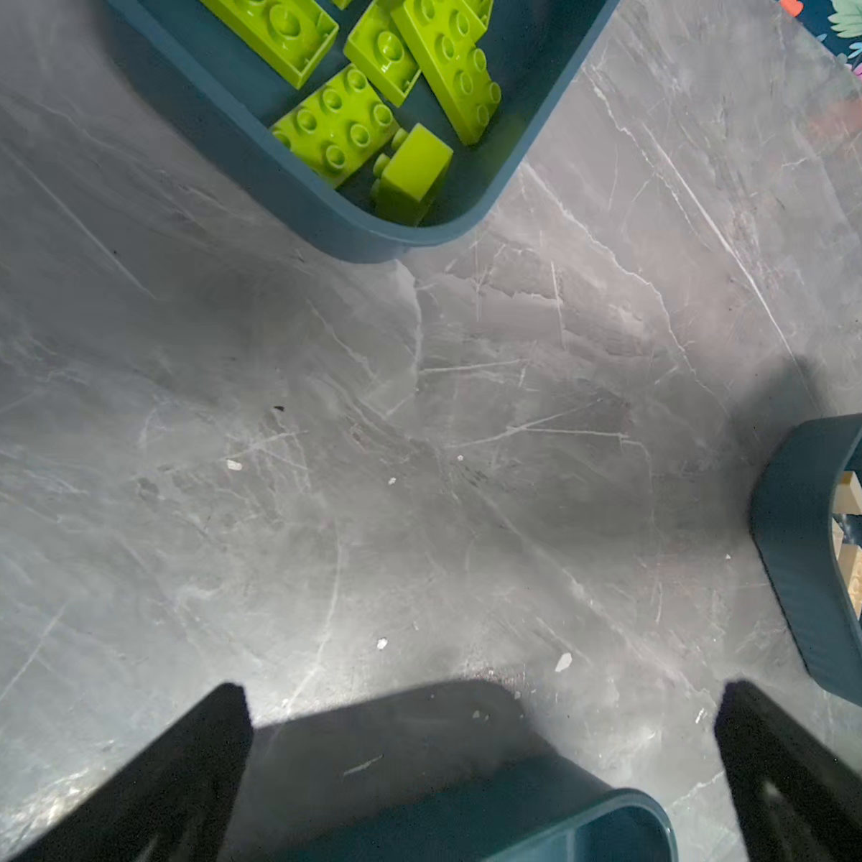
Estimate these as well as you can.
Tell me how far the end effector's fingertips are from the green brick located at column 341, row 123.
The fingertips are 0.227 meters from the green brick located at column 341, row 123.
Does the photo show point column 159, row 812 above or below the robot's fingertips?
Point column 159, row 812 appears below the robot's fingertips in the photo.
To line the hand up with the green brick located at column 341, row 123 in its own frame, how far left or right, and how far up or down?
In the gripper frame, pointing the fingers straight at the green brick located at column 341, row 123 calls for a shift of 0.064 meters to the left and 0.107 meters up.
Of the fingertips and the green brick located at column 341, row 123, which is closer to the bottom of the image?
The fingertips are closer to the bottom edge than the green brick located at column 341, row 123.
